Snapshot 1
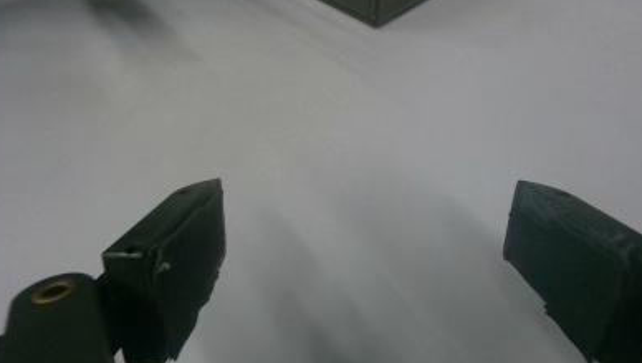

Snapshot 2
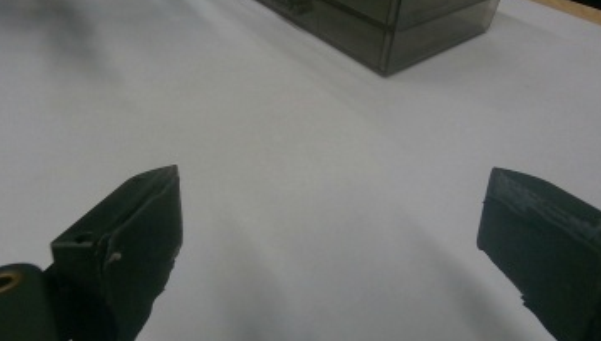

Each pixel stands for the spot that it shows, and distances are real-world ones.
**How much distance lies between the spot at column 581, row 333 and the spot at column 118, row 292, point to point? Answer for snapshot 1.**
9.0 centimeters

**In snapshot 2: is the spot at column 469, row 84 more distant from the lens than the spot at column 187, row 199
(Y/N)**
Y

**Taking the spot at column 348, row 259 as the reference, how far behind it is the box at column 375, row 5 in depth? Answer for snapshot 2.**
8.1 centimeters

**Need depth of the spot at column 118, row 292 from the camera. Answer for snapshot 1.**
6.6 centimeters

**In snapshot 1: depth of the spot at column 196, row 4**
28.6 centimeters

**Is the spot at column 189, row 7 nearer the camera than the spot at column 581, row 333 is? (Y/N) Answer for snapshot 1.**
N

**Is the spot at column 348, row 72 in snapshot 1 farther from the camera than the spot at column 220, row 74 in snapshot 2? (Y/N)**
N

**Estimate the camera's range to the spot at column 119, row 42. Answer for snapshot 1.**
26.2 centimeters

